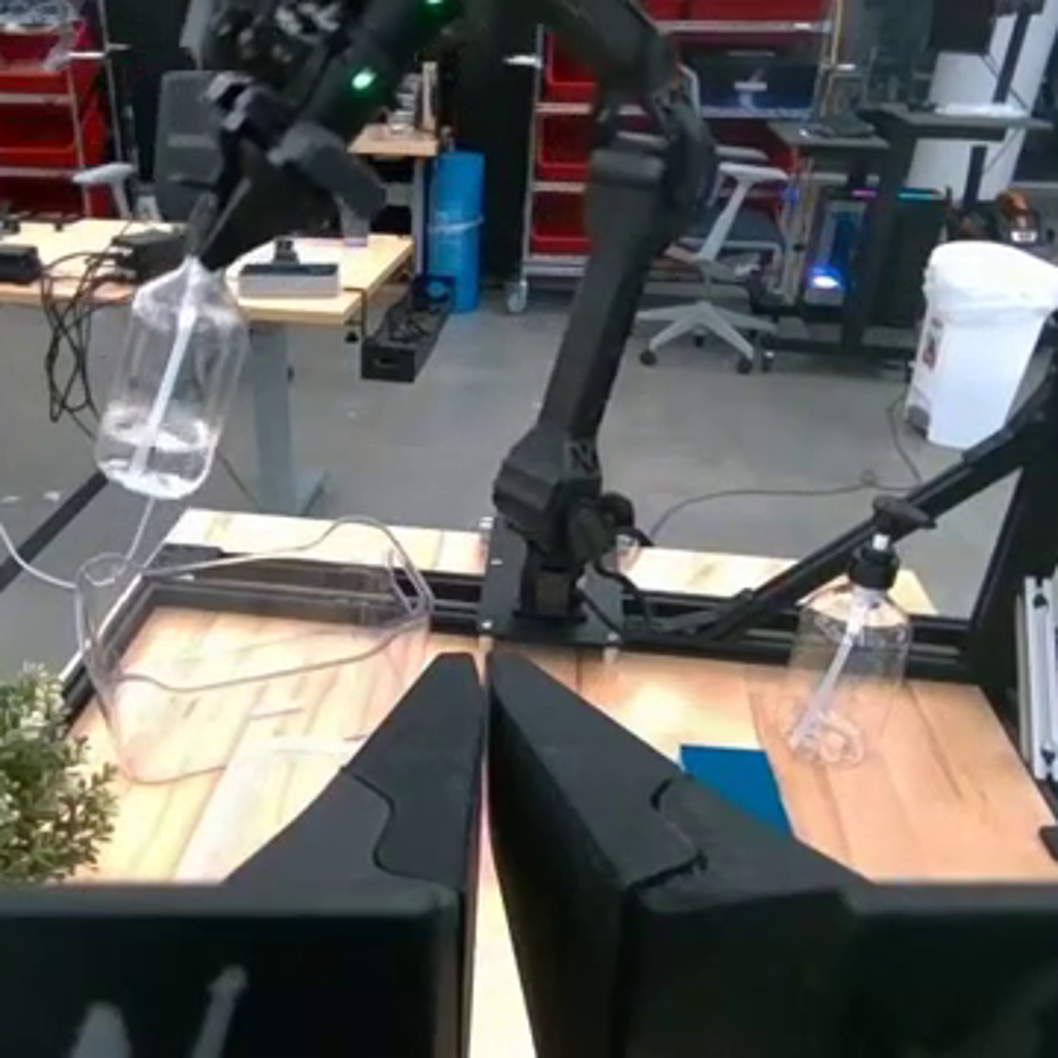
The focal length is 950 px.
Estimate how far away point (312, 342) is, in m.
4.12
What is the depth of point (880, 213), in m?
3.55
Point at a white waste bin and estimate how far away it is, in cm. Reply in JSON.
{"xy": [994, 289], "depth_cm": 296.5}
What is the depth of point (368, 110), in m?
0.54
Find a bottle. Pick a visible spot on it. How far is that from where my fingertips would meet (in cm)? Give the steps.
Where the fingertips would meet: pixel (486, 704), depth ≈ 11.0 cm
Bottle: pixel (186, 348), depth ≈ 55.2 cm
Ahead = object depth − fingertip depth = 55.2 − 11.0 = 44.2 cm
Right of the fingertips ≈ -13.3 cm
Down from the fingertips ≈ -12.9 cm
Distance = √(ahead² + right² + down²) = √(44.2² + (-13.3)² + (-12.9)²) = 47.9 cm
